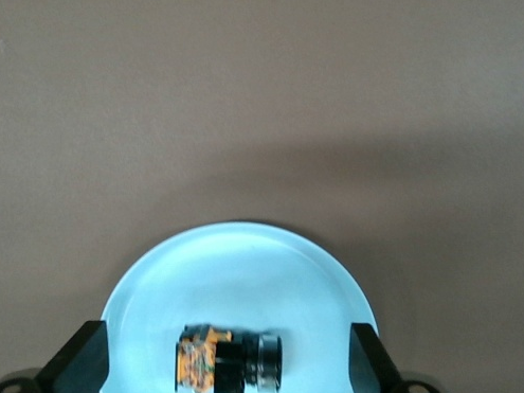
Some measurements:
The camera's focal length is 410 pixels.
[INFO] the pale blue plate at (252, 275) horizontal offset from tool tip: right: 9mm
[INFO] fingertips to the pale blue plate at (252, 275) along approach axis: 111mm
